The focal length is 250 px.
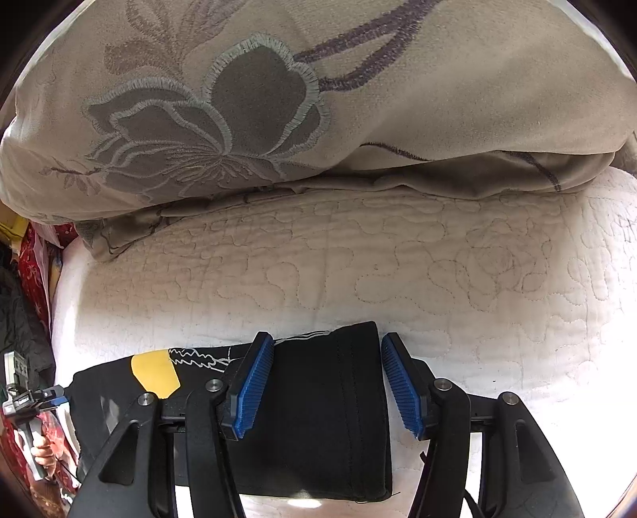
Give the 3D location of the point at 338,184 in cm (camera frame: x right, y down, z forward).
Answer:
(0.8, -5.5, 14.5)

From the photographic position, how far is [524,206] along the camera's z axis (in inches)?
4.24

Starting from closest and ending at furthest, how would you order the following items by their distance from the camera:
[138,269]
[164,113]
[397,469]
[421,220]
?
1. [164,113]
2. [397,469]
3. [421,220]
4. [138,269]

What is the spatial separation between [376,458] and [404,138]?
132 millimetres

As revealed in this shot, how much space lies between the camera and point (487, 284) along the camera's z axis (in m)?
0.105

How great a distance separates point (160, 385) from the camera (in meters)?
0.131

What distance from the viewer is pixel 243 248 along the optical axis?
15.8 centimetres

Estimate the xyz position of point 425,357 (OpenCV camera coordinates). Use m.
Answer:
(0.047, 0.039, 0.105)

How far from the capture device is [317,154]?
0.340 feet

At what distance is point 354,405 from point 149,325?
0.178 m

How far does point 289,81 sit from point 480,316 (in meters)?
0.127

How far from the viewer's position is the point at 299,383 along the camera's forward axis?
103 millimetres

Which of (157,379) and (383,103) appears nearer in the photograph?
(383,103)

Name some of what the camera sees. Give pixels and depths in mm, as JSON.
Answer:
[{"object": "embroidered floral pillow", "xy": [318, 99], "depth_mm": 70}, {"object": "pants", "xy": [330, 410], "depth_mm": 93}]

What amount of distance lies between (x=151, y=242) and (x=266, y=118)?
0.205 m

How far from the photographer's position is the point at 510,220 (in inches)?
4.28

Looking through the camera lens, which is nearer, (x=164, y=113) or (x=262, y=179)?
(x=164, y=113)

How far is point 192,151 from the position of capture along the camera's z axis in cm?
9.3
